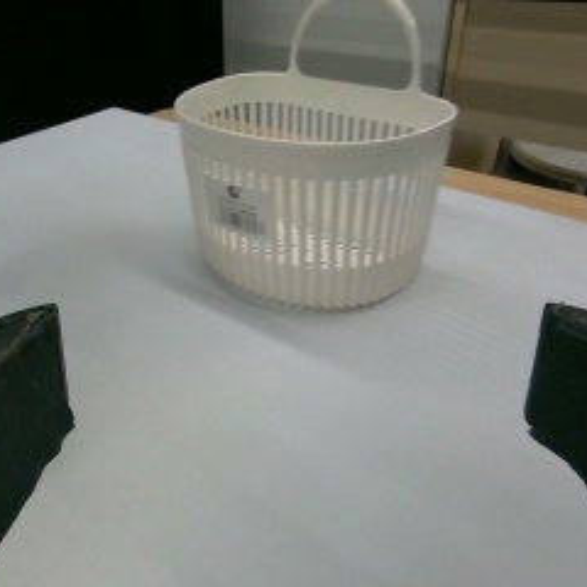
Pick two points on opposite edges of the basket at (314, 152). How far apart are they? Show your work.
True size ≈ 14.3 cm
Edge pixels: (189, 178), (452, 134)
Size in pixels = √((452 - 189)² + (178 - 134)²) = 267 px
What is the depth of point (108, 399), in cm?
25.3
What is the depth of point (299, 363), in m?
0.270
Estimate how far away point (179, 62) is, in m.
1.441
